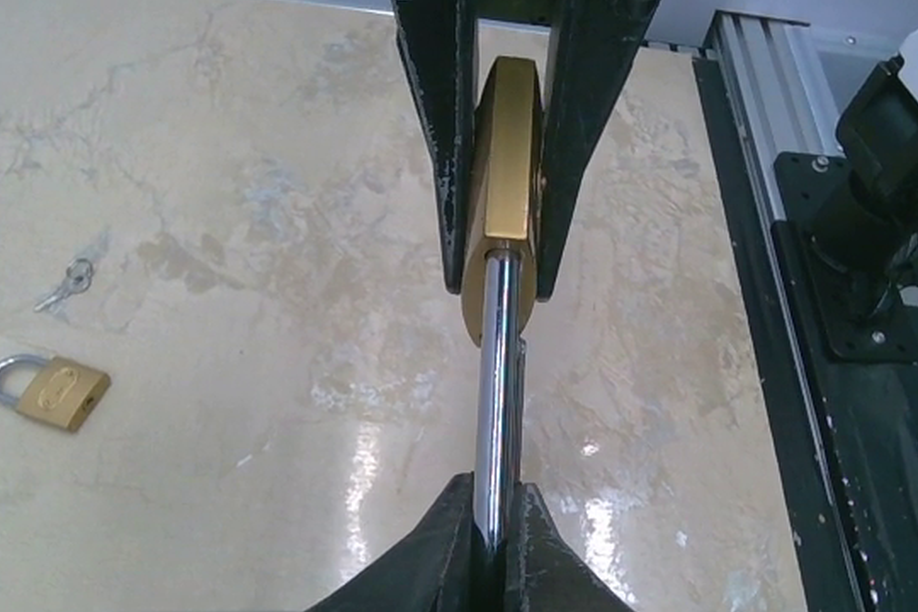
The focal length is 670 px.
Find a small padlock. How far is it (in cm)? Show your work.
Location: (58, 398)
Edges: (34, 419), (57, 357)
Span in pixels = sqrt((57 - 34)^2 + (419 - 357)^2) = 66 px
Actual span: about 3.7 cm
Depth = focal length * actual span / span in pixels = 670 * 3.7 / 66 = 37.6 cm
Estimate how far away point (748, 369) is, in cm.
45.5
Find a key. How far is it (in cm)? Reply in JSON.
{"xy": [77, 274], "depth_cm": 40.9}
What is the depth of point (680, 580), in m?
0.38
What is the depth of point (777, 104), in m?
0.59
